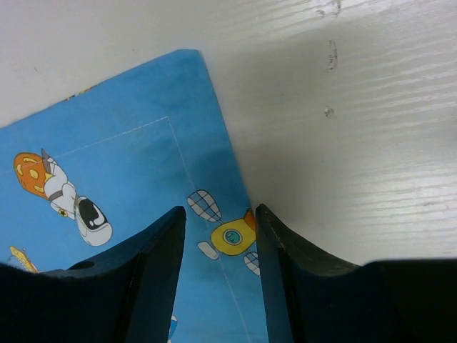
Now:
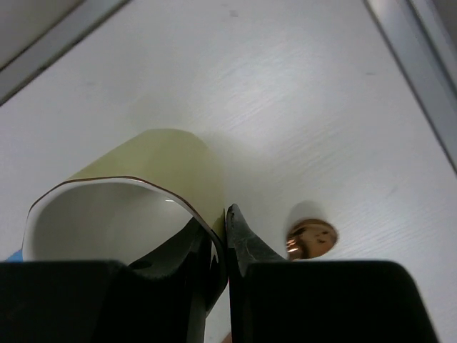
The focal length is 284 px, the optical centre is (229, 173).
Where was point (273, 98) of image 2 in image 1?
out of view
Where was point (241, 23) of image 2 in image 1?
out of view
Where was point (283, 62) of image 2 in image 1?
out of view
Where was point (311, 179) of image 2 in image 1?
out of view
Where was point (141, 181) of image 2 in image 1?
moved
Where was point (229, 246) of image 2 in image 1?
on the gripper
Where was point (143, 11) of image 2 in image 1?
out of view
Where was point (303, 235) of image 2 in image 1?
out of view
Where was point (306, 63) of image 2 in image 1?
out of view
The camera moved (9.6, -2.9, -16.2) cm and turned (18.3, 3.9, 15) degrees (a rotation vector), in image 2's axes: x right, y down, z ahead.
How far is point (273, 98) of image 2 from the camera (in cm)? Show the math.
In image 1: out of view, so can't triangulate
Depth by eye ≈ 25.9 cm
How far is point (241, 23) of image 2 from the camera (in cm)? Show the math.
In image 1: out of view, so can't triangulate
Depth by eye ≈ 25.3 cm
